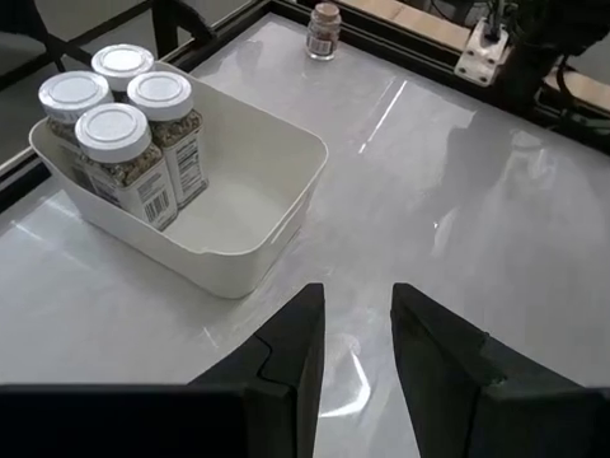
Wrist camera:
Q: Splitting the photo down the middle, which half would be wrong to throw away if the white-topped spice jar seen at (122, 61) is needed, left or right?
A: left
Q: If the robot shifts sideways to the camera's right, does it go away from or toward the white-topped spice jar seen at (122, 61)?
A: away from
